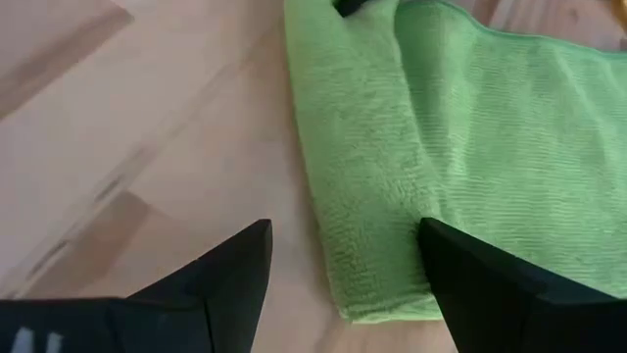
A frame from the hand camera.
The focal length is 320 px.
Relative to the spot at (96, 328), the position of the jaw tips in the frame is higher.
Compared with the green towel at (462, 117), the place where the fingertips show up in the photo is lower.
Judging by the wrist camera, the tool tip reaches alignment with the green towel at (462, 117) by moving up.
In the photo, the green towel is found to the right of the gripper.
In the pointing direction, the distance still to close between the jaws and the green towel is 0.06 m.
